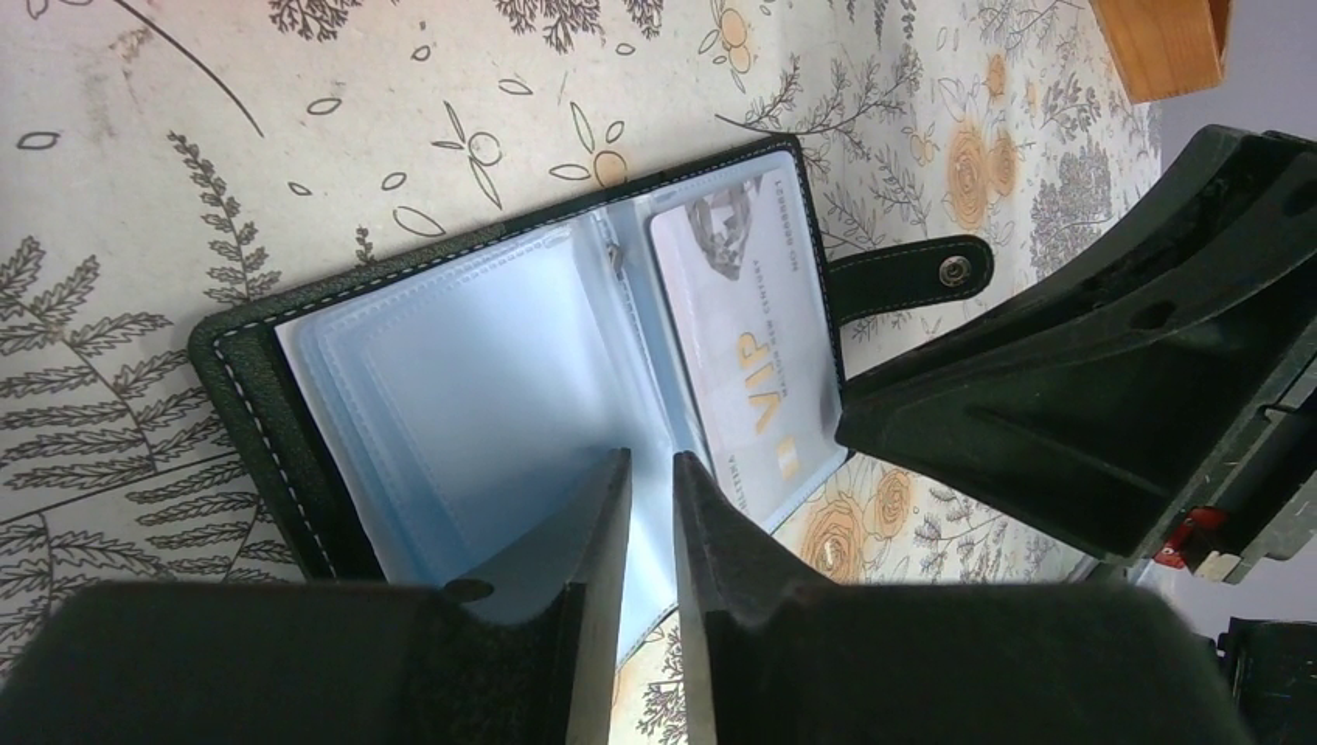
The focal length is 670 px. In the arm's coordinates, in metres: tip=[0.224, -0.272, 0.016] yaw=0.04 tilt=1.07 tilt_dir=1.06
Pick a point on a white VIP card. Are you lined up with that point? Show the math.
White VIP card: pixel (733, 249)
Where the gripper would land if it went straight down: (642, 461)
Gap right in the image ≈ 0.025 m
Gap up in the image ≈ 0.050 m
Image right, in the arm's axes = (cos(yaw), sin(yaw)) = (cos(0.04), sin(0.04)) = (0.999, 0.040)
Image up, in the arm's axes = (-sin(yaw), cos(yaw)) = (-0.040, 0.999)
Move = gap right × image right + gap up × image up = 0.025 × (0.999, 0.040) + 0.050 × (-0.040, 0.999) = (0.023, 0.051) m
Target = tip + move = (0.224, -0.272) + (0.023, 0.051) = (0.247, -0.221) m
Distance to move = √(0.023² + 0.051²) = 0.056 m
Lined up (within 0.02 m)? 0.056 ≥ 0.02, so no
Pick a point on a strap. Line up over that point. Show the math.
Strap: pixel (926, 272)
Where the gripper would land if it went straight down: (642, 461)
Gap right in the image ≈ 0.096 m
Gap up in the image ≈ 0.049 m
Image right, in the arm's axes = (cos(yaw), sin(yaw)) = (cos(0.04), sin(0.04)) = (0.999, 0.040)
Image up, in the arm's axes = (-sin(yaw), cos(yaw)) = (-0.040, 0.999)
Move = gap right × image right + gap up × image up = 0.096 × (0.999, 0.040) + 0.049 × (-0.040, 0.999) = (0.094, 0.053) m
Target = tip + move = (0.224, -0.272) + (0.094, 0.053) = (0.318, -0.219) m
Distance to move = √(0.094² + 0.053²) = 0.108 m
Lined up to begin with (within 0.02 m)? 0.108 ≥ 0.02, so no
